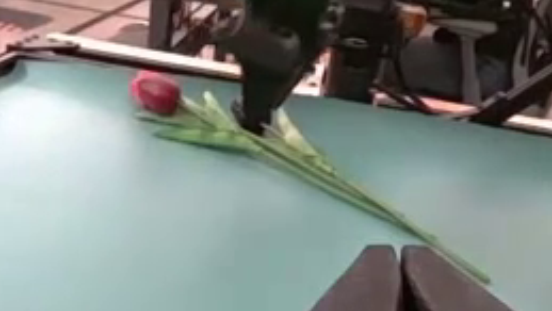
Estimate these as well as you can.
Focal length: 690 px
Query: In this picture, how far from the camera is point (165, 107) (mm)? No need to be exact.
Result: ~691 millimetres.
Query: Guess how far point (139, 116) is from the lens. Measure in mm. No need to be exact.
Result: ~683 millimetres.
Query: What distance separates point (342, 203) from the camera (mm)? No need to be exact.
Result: ~561 millimetres.
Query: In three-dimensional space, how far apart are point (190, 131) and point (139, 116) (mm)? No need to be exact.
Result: ~60 millimetres.
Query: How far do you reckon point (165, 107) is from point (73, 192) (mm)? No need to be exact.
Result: ~191 millimetres.
